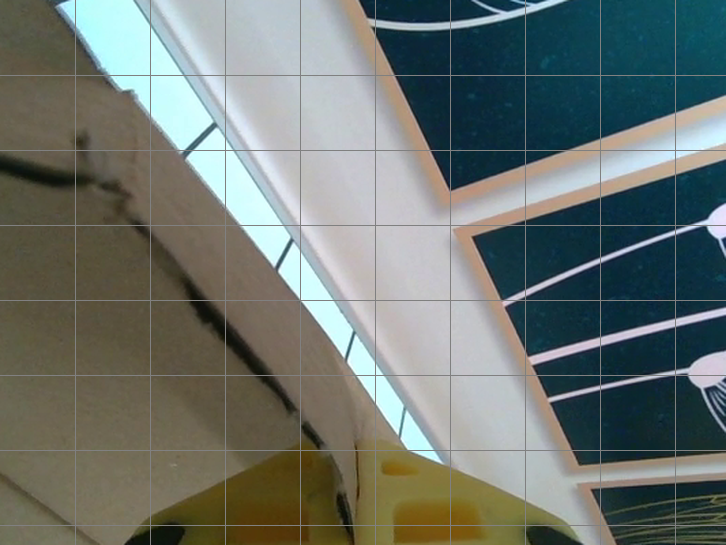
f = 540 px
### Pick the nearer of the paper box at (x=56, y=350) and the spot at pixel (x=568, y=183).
the paper box at (x=56, y=350)

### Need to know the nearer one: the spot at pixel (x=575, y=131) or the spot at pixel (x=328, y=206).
the spot at pixel (x=575, y=131)

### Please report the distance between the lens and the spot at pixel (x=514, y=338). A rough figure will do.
roughly 19 inches

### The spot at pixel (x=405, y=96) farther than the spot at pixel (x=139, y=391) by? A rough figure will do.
roughly 4 inches

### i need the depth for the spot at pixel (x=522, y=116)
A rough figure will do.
roughly 14 inches

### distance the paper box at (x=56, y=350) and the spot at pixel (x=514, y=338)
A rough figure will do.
roughly 14 inches

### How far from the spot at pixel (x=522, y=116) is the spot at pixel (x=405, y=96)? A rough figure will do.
roughly 3 inches

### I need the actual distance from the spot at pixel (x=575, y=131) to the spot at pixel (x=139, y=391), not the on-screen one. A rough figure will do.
roughly 12 inches

